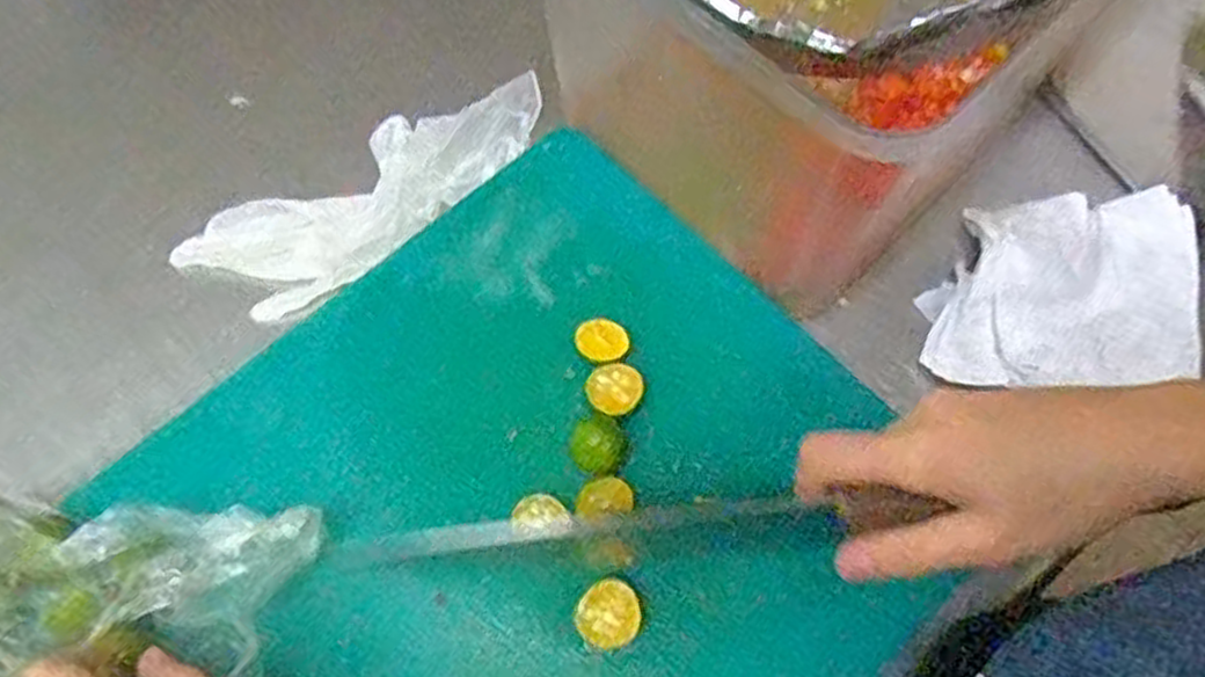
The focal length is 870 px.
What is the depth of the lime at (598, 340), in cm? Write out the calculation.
Opposite edges: (573, 341), (630, 341)
True size ≈ 2.7 cm
Size in the image = 630 - 573 = 57 px
Depth = focal length · true size / size in the image = 870 · 2.7 / 57 = 41.2 cm
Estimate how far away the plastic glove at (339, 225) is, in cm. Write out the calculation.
Opposite edges: (181, 269), (533, 71)
True size ≈ 21.7 cm
Size in the image = √((533 - 181)² + (269 - 71)²) = 404 px
Depth = focal length · true size / size in the image = 870 · 21.7 / 404 = 46.7 cm
